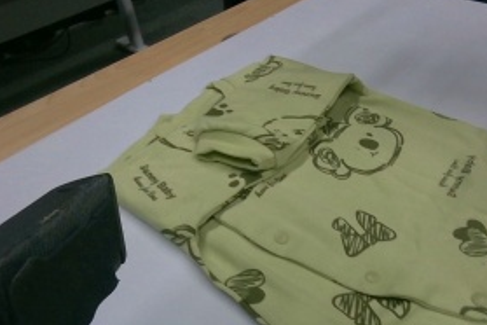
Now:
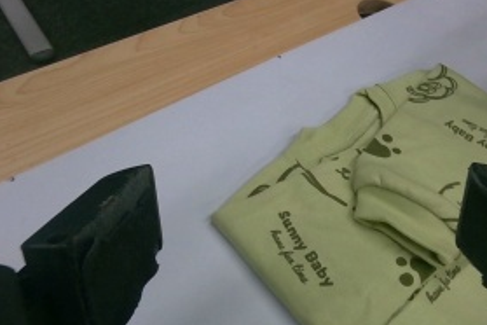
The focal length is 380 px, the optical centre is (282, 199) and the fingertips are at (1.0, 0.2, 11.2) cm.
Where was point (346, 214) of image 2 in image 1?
[191, 156]
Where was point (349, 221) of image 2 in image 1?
[194, 160]
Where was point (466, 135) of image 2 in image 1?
[284, 90]
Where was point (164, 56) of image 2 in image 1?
[68, 104]
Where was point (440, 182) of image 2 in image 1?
[261, 121]
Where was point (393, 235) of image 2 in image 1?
[225, 160]
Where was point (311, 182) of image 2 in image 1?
[165, 144]
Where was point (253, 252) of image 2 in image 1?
[120, 193]
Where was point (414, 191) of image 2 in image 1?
[232, 126]
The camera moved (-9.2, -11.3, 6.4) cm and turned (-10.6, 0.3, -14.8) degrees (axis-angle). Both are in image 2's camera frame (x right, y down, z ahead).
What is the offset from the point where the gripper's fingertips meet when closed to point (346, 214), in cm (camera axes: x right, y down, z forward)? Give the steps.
Same point in image 1: (191, 156)
Lens distortion: small
With the camera's turn undone = (191, 156) rotated by (10.6, -0.3, 14.8) degrees = (209, 60)
Shift in y = 60 − 214 = -154 px
Pixels from centre = 60 − 199 = -139 px
Depth = (focal length × move down − pixels from centre × move ahead) ÷ shift = (380 × (-11.3) − (-139) × 6.4) ÷ (-154) = (-4294 − (-889.6)) ÷ (-154) = -3404.4 ÷ (-154) = 22.1 cm
Right of the camera = (x − centre x) × depth ÷ focal length = (346 − 282) × 22.1 ÷ 380 = 3.7 cm
Down from the camera = (y − centre y) × depth ÷ focal length = (214 − 199) × 22.1 ÷ 380 = 0.9 cm
Offset = (right, down, depth) − fingertips = (3.7, 0.9, 22.1) − (1.0, 0.2, 11.2) = (2.7, 0.7, 10.9) cm
Between the fingers? no
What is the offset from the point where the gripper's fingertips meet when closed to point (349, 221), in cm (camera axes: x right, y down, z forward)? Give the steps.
Same point in image 1: (194, 160)
Lens distortion: small
With the camera's turn undone = (194, 160) rotated by (10.6, -0.3, 14.8) degrees = (211, 65)
Shift in y = 65 − 221 = -156 px
Pixels from centre = 65 − 199 = -134 px
Depth = (focal length × move down − pixels from centre × move ahead) ÷ shift = (380 × (-11.3) − (-134) × 6.4) ÷ (-156) = (-4294 − (-857.6)) ÷ (-156) = -3436.4 ÷ (-156) = 22.0 cm
Right of the camera = (x − centre x) × depth ÷ focal length = (349 − 282) × 22.0 ÷ 380 = 3.9 cm
Down from the camera = (y − centre y) × depth ÷ focal length = (221 − 199) × 22.0 ÷ 380 = 1.3 cm
Offset = (right, down, depth) − fingertips = (3.9, 1.3, 22.0) − (1.0, 0.2, 11.2) = (2.9, 1.1, 10.8) cm
Between the fingers? no
